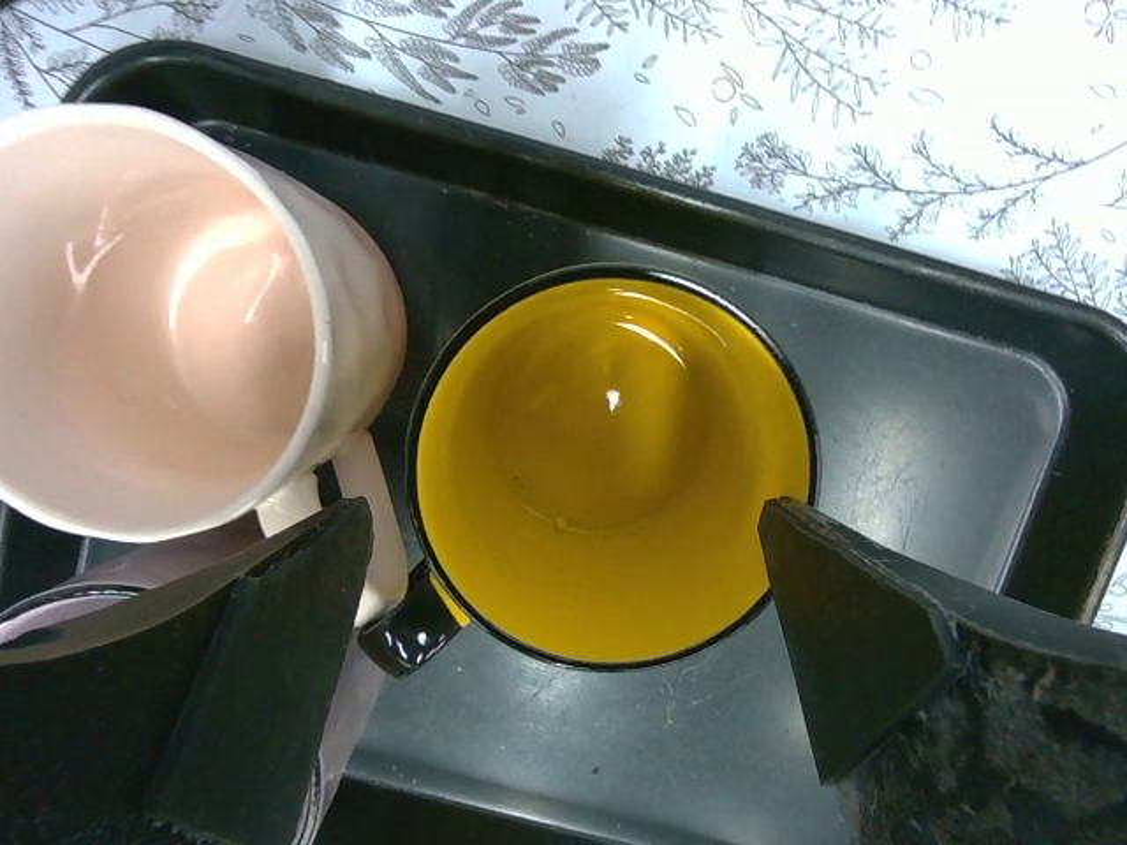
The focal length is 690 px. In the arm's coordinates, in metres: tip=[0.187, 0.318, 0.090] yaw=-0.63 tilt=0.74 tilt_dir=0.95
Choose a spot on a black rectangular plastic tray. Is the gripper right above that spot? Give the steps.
Black rectangular plastic tray: at (951, 405)
Going straight down, the gripper lands at: (571, 465)
Gap right in the picture ≈ 0.126 m
Gap up in the picture ≈ 0.015 m
Picture right, in the arm's axes = (cos(yaw), sin(yaw)) = (cos(-0.63), sin(-0.63)) = (0.808, -0.589)
Picture up, in the arm's axes = (-sin(yaw), cos(yaw)) = (0.589, 0.808)
Move = gap right × picture right + gap up × picture up = 0.126 × (0.808, -0.589) + 0.015 × (0.589, 0.808) = (0.111, -0.062) m
New position = tip + move = (0.187, 0.318) + (0.111, -0.062) = (0.298, 0.256) m
Length of the move = √(0.111² + (-0.062)²) = 0.127 m
Lined up (within 0.02 m)? 0.127 ≥ 0.02, so no
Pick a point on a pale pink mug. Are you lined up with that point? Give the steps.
Pale pink mug: at (159, 317)
Going straight down, the gripper lands at: (571, 465)
Gap right in the picture ≈ -0.125 m
Gap up in the picture ≈ 0.045 m
Picture right, in the arm's axes = (cos(yaw), sin(yaw)) = (cos(-0.63), sin(-0.63)) = (0.808, -0.589)
Picture up, in the arm's axes = (-sin(yaw), cos(yaw)) = (0.589, 0.808)
Move = gap right × picture right + gap up × picture up = -0.125 × (0.808, -0.589) + 0.045 × (0.589, 0.808) = (-0.074, 0.110) m
New position = tip + move = (0.187, 0.318) + (-0.074, 0.110) = (0.113, 0.428) m
Length of the move = √((-0.074)² + 0.110²) = 0.133 m
Lined up (within 0.02 m)? 0.133 ≥ 0.02, so no
